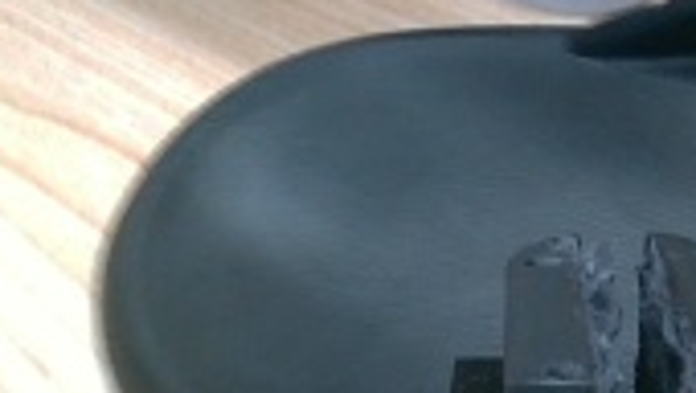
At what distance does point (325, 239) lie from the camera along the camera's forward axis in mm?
143

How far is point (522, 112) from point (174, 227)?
2.51 inches

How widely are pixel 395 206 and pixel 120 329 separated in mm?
54

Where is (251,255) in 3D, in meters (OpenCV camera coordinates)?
(-0.014, 0.010, 0.147)

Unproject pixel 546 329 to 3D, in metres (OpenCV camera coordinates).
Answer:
(0.018, 0.012, 0.077)

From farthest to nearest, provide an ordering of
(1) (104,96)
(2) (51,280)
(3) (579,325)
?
(1) (104,96)
(2) (51,280)
(3) (579,325)

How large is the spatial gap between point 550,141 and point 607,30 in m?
0.032

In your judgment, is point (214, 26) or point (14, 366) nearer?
point (14, 366)

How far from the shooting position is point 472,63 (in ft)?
0.544

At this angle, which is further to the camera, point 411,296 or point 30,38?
point 30,38

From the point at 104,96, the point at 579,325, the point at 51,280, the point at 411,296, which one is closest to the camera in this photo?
the point at 579,325

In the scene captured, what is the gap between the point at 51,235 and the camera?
7.46 inches

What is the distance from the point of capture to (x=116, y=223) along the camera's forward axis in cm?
18.4

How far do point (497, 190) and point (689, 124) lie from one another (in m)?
0.034

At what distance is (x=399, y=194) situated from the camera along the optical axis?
14.6 centimetres

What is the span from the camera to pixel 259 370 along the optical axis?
13.2 centimetres

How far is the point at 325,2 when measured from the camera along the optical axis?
0.662 ft

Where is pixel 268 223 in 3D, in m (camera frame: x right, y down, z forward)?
(-0.012, 0.005, 0.150)

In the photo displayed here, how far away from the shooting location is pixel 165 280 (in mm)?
157

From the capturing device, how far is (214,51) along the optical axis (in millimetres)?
204

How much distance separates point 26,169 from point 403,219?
95 millimetres

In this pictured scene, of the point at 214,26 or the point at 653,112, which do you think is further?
the point at 214,26

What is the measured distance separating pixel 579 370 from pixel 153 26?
163 millimetres
